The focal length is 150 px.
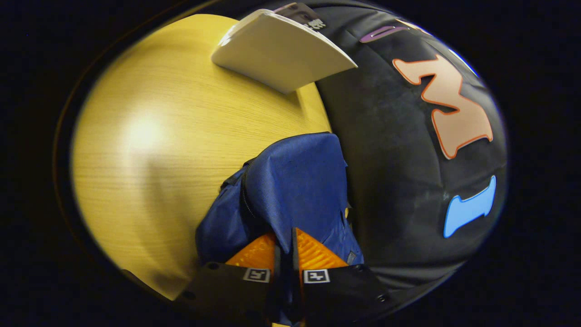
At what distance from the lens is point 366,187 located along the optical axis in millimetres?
428

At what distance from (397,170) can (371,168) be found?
0.089 m

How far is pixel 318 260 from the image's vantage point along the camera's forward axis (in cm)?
7.8

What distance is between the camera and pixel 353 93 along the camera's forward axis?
413 mm

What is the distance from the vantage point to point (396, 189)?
13.51 inches

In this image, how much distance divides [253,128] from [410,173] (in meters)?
0.415

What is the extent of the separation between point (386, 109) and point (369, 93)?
9.0 centimetres

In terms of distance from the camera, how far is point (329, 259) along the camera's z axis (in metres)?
0.079

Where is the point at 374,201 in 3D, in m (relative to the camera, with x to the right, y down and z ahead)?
(0.272, 0.127, 0.405)

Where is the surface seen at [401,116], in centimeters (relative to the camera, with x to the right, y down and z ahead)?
(32.0, -16.8, 30.5)

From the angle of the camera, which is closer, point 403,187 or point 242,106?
point 242,106

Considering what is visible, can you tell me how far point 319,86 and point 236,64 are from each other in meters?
0.451

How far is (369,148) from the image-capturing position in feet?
1.336

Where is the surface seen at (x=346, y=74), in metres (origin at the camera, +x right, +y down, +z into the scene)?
(0.206, -0.397, 0.411)

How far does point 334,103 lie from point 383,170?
326 millimetres

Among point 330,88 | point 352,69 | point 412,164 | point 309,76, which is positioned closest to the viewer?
point 309,76

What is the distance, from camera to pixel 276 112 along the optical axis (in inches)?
9.96

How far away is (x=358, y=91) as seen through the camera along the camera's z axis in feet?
1.300

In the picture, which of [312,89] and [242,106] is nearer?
[242,106]

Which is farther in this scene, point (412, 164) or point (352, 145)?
point (352, 145)

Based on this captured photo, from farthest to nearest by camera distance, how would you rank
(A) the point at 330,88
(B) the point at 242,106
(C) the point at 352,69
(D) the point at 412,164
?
(A) the point at 330,88, (C) the point at 352,69, (D) the point at 412,164, (B) the point at 242,106

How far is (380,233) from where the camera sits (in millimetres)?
381

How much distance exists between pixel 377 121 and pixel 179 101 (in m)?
0.478
